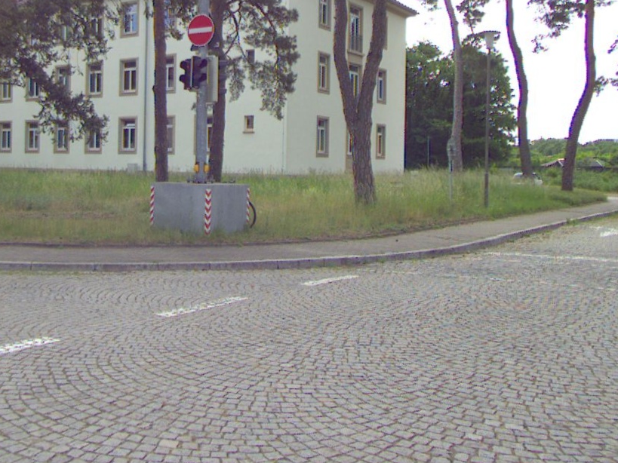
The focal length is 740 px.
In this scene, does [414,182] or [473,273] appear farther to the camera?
[414,182]

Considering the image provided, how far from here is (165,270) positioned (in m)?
10.1

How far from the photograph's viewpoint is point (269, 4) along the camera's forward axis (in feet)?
60.1

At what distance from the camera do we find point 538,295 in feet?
29.9

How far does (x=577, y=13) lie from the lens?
3860 cm

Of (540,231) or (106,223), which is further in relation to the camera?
(540,231)

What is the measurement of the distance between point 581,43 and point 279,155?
605 inches

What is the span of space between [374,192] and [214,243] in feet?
25.6

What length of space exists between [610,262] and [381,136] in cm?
3928

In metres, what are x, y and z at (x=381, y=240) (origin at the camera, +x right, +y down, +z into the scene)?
(1.29, 0.15, 14.56)

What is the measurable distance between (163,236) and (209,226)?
106 cm

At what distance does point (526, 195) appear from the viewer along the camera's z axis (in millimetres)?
28848

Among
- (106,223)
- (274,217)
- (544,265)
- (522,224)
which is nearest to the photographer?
(544,265)

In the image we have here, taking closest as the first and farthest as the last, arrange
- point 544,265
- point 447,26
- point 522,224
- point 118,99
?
point 544,265
point 522,224
point 447,26
point 118,99

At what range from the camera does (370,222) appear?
16.8 metres

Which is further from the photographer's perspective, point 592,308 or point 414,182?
point 414,182

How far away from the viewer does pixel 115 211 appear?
1602 centimetres

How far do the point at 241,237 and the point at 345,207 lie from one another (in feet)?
15.1

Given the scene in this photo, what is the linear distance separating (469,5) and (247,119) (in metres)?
13.0

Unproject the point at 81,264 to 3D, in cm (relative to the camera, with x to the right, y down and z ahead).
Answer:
(-333, 49, 1063)

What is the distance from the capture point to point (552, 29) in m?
43.9

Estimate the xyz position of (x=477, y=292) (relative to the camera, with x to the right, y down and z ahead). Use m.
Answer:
(1.84, 0.65, 9.15)

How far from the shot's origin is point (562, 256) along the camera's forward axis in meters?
13.5
